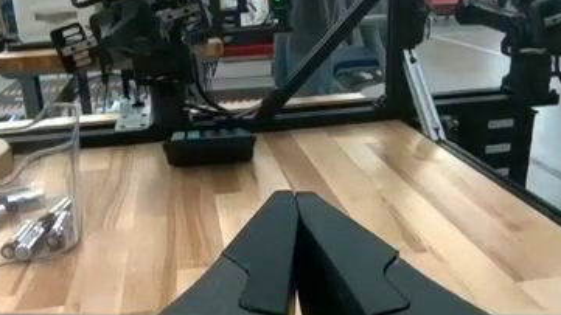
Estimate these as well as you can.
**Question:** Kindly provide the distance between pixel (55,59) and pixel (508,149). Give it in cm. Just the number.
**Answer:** 147.4

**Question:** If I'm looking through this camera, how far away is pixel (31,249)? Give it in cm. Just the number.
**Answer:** 45.6

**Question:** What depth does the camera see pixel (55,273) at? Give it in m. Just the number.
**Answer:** 0.433

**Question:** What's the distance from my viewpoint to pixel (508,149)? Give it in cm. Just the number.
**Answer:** 87.8

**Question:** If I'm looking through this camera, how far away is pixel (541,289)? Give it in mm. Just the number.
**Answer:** 406

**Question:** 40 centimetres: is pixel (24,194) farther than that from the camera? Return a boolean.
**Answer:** True

